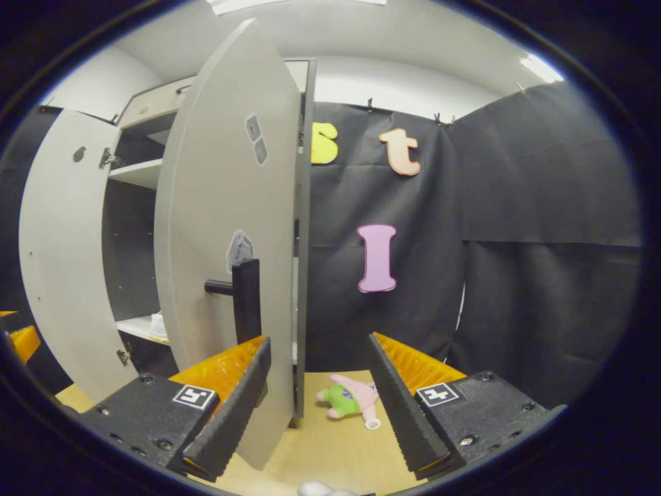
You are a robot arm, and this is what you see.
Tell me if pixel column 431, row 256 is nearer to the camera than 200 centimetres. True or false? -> True.
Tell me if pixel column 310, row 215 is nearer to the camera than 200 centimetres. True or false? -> True.
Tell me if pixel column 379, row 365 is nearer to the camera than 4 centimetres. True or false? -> False.
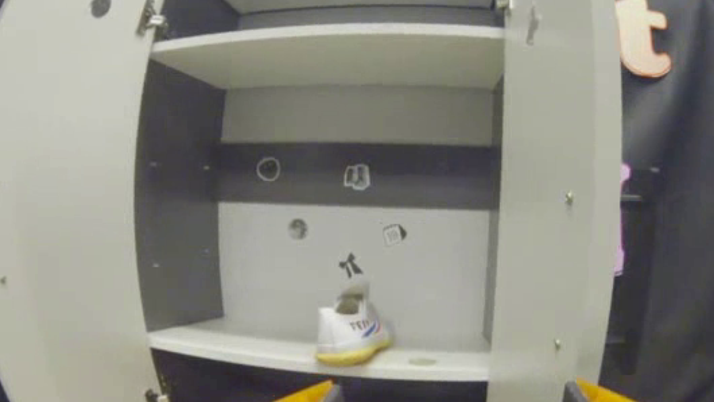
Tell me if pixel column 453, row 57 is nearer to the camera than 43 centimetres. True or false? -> False.
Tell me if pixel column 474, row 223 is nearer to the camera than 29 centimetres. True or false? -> False.
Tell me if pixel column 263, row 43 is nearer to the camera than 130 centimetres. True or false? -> True.
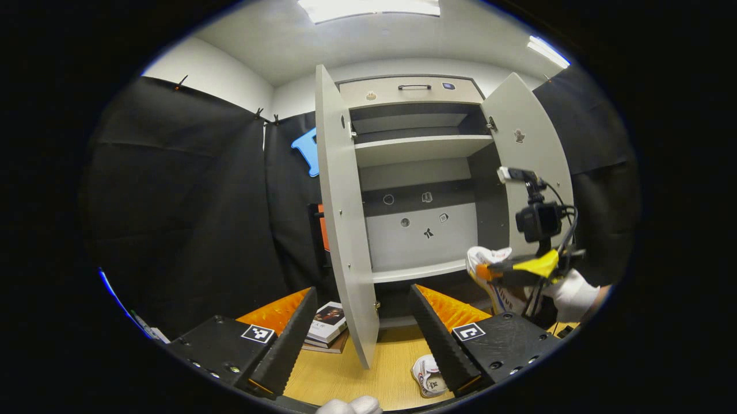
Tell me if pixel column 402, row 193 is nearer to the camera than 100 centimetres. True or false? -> True.
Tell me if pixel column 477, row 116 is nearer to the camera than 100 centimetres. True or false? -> True.
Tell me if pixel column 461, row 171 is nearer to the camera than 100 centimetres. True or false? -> True.
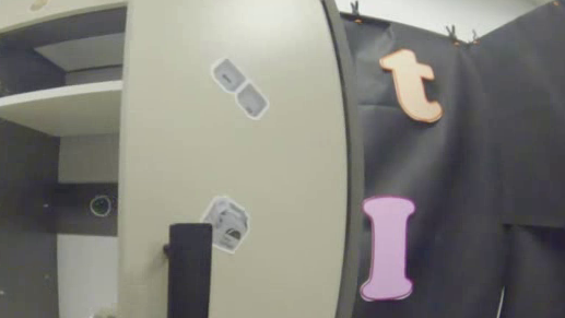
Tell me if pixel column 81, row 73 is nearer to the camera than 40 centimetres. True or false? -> False.
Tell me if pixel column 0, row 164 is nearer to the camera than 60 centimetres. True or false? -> True.
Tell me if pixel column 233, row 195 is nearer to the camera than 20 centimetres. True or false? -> False.
